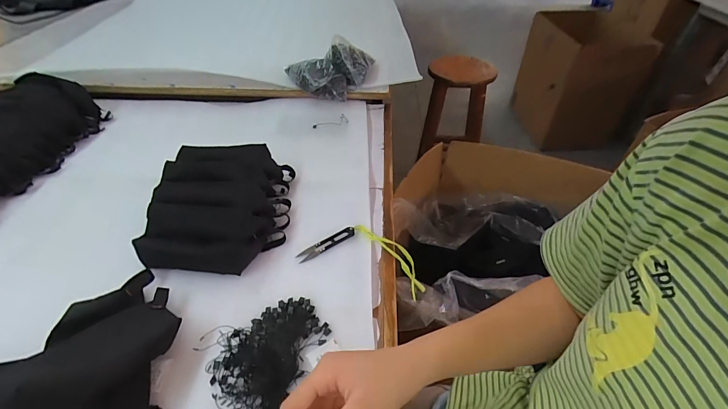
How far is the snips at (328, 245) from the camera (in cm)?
58.6
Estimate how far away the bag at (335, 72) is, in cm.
90.6
